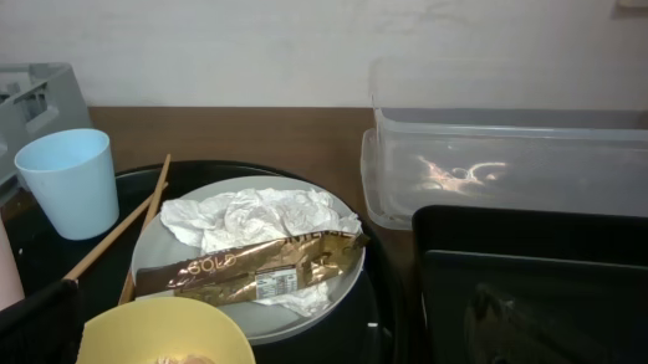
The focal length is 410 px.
Move the light blue cup, not the camera: which way, horizontally, gets it centred in the image?
[A] left
[B] right
Answer: [B]
On the image's horizontal axis, does the light blue cup fall left or right of the yellow bowl at (172,327)?
[A] right
[B] left
Answer: [B]
Which vertical direction in the frame gets the light blue cup over to the yellow bowl at (172,327)?
[A] down
[B] up
Answer: [A]
The white-grey plate at (269,323) is the destination. Which way should the light blue cup be pushed: left or right?
[A] left
[B] right
Answer: [B]
i'm wondering: would 0.08m forward leave the fingertips short of the white-grey plate at (269,323)?
[A] Yes
[B] No
Answer: [A]
Determine whether a 0.08m forward translation of the gripper moves the fingertips beyond the point level with the yellow bowl at (172,327).
[A] Yes
[B] No
Answer: [B]
